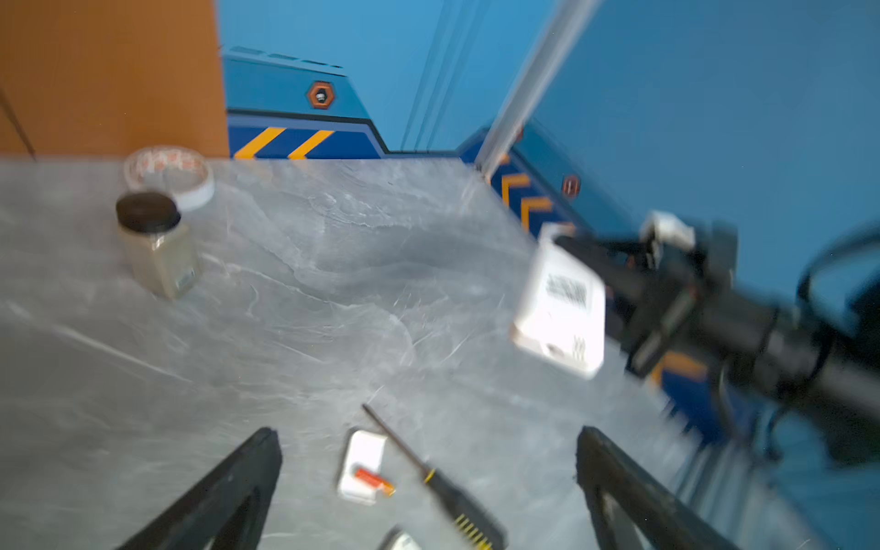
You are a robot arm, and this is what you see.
Question: If I flick the bottle at (x=154, y=233) sideways toward whichever left-or-right border of the image is closest, does it go left or right?
Answer: left

Question: Is the bottle at (x=154, y=233) neither left of the centre nor in the exact middle of the photo?
Answer: no

